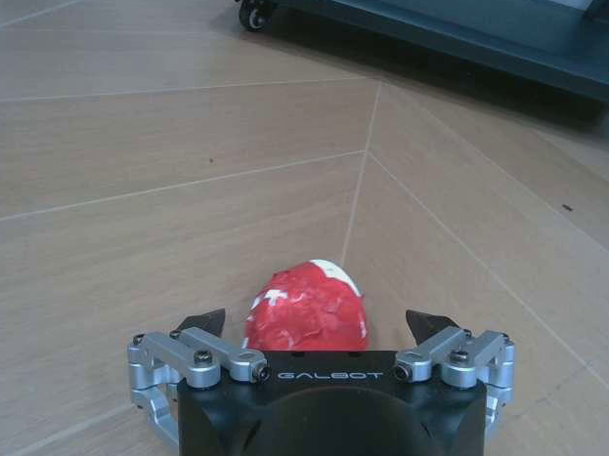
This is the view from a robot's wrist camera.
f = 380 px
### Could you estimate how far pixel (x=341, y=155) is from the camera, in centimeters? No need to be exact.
36 centimeters

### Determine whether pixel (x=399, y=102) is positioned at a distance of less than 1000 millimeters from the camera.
yes

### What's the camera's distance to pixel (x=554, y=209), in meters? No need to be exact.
0.36 meters

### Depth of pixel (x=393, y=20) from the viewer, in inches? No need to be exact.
16 inches

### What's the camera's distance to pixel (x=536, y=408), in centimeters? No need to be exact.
22 centimeters

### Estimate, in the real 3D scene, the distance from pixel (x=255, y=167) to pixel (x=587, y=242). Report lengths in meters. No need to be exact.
0.30 meters

